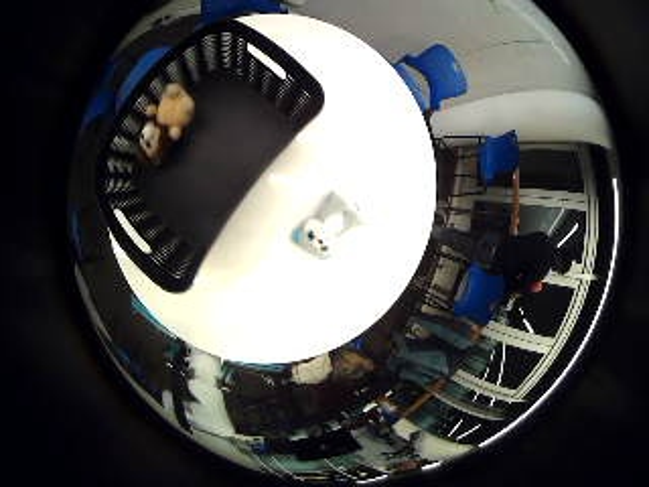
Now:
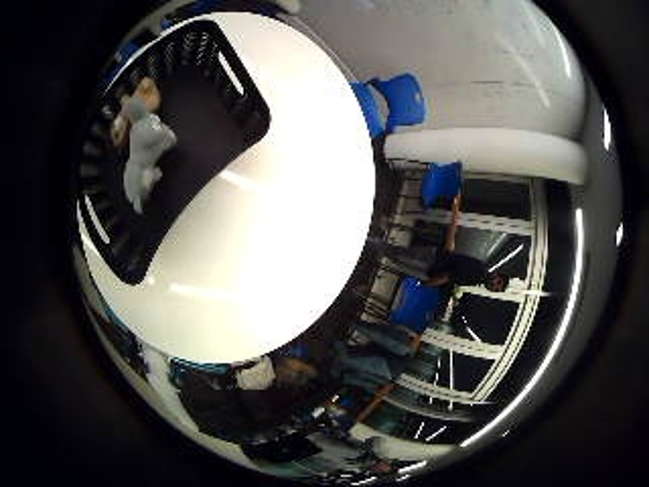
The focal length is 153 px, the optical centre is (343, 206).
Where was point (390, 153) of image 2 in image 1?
[438, 131]
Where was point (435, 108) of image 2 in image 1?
[473, 76]
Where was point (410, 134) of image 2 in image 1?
[455, 108]
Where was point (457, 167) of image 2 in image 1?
[511, 137]
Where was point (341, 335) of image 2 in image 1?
[400, 329]
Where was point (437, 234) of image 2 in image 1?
[499, 215]
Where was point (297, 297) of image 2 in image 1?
[364, 291]
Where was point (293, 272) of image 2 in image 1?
[360, 265]
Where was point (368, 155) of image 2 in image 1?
[423, 130]
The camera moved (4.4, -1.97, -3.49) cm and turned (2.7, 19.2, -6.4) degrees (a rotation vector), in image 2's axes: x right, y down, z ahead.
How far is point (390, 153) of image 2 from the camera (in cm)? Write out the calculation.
Match in image 1: (438, 131)
Lens distortion: too large to triangulate
Estimated depth ≈ 206.9 cm
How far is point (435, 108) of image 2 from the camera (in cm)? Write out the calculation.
Match in image 1: (473, 76)
Lens distortion: too large to triangulate
Estimated depth ≈ 145.9 cm
